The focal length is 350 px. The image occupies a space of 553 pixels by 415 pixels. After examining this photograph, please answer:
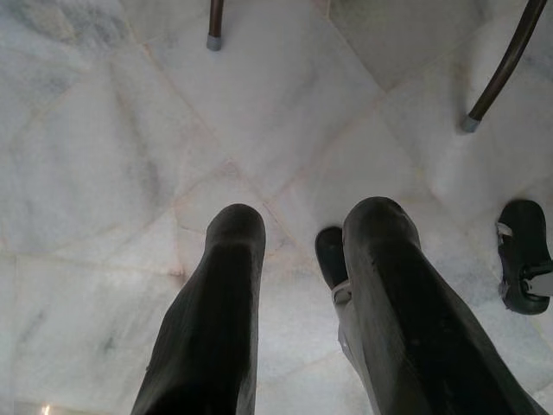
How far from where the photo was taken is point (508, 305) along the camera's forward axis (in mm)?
577

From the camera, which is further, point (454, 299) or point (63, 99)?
point (63, 99)

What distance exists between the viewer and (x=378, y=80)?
58.7cm

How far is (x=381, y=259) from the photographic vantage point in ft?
0.243

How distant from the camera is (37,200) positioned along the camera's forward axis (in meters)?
0.664

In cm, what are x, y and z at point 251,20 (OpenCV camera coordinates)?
(-4.8, -31.7, 59.6)

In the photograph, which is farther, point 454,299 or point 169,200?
point 169,200

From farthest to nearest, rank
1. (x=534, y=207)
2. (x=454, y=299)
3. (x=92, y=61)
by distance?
(x=92, y=61), (x=534, y=207), (x=454, y=299)

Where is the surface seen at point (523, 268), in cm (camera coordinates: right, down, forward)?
(38.1, 9.6, 54.7)

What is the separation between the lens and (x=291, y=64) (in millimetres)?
597

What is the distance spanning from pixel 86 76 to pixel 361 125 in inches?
19.67

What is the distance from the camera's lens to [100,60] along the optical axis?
0.630 m

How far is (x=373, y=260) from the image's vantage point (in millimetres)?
75

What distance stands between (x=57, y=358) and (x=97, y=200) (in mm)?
325

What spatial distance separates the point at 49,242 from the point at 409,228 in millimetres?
749

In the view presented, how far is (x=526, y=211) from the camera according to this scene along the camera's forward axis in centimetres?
56.4

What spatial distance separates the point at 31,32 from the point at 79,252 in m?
0.412

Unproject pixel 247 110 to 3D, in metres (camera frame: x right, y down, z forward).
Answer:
(-0.055, -0.167, 0.609)

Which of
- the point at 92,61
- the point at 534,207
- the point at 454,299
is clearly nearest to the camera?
the point at 454,299

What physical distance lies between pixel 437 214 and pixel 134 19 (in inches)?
24.71

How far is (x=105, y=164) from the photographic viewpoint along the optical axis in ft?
2.110

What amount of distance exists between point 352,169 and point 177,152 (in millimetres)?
309

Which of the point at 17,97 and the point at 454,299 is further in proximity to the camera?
the point at 17,97
